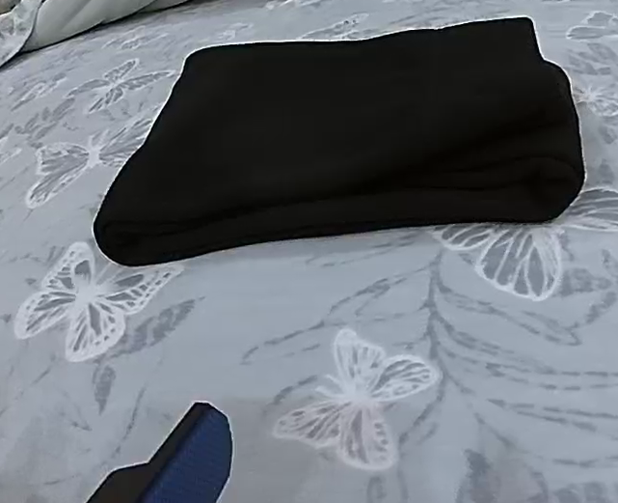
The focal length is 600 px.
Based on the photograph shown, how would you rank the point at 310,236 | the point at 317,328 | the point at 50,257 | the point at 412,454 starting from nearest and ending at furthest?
the point at 412,454 → the point at 317,328 → the point at 310,236 → the point at 50,257

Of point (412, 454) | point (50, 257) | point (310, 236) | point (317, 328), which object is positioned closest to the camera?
point (412, 454)

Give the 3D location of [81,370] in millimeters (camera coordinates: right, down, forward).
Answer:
(-128, 64, 306)

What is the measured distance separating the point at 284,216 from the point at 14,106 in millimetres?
575

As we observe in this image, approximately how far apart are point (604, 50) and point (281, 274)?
38.6 cm

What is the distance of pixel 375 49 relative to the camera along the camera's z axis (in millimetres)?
422

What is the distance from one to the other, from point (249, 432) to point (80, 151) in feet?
1.266

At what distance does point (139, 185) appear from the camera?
36.8cm

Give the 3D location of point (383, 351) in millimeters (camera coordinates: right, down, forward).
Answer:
(33, 46, 268)

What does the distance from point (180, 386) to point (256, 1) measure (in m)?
0.722

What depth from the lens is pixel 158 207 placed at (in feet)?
1.162

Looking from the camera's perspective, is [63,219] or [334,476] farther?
[63,219]

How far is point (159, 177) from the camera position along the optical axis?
36.8cm

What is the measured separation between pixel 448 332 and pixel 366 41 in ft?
0.867

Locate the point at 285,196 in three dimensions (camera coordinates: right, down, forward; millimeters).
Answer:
(-13, -31, 337)

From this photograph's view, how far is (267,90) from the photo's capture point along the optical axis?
0.409 m

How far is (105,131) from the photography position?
558mm

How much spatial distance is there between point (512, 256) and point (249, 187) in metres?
0.153

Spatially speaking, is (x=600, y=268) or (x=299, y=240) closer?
(x=600, y=268)

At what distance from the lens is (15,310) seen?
36.2cm

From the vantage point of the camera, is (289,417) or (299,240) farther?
(299,240)

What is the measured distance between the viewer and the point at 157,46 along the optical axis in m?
0.766

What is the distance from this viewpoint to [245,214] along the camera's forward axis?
348 millimetres
